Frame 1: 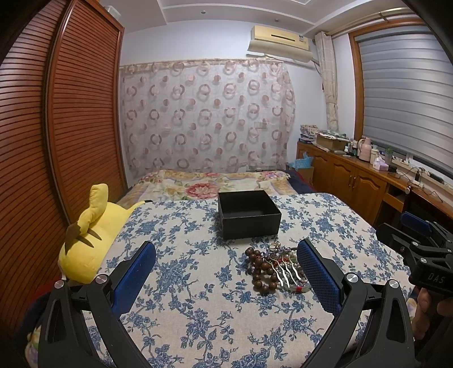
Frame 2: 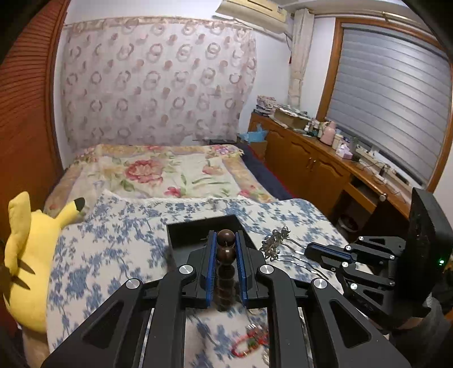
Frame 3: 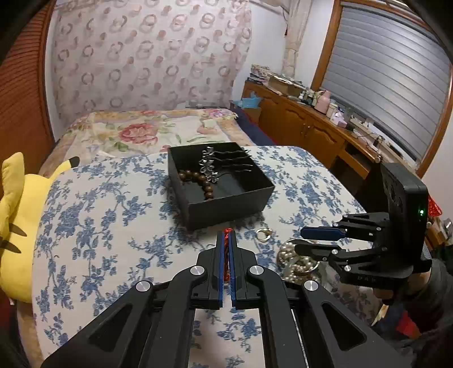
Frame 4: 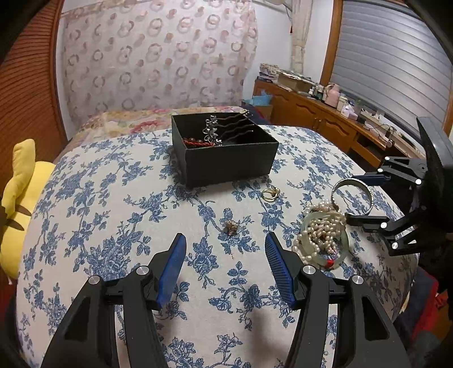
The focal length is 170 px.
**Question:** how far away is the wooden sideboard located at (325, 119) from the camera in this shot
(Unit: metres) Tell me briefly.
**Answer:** Approximately 1.226 m.

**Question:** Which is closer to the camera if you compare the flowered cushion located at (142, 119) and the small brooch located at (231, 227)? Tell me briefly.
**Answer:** That's the small brooch.

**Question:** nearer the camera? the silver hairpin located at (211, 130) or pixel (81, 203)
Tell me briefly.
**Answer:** It's pixel (81, 203).

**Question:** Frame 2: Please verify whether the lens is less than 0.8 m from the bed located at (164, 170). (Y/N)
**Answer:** N

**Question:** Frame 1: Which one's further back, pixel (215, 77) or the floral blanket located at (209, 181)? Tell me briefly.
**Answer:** Pixel (215, 77) is more distant.

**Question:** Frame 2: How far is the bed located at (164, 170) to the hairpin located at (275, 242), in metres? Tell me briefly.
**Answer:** roughly 0.974 m

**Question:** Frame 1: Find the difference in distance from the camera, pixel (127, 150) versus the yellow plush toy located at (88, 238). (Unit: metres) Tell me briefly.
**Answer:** It's 1.592 m farther away.

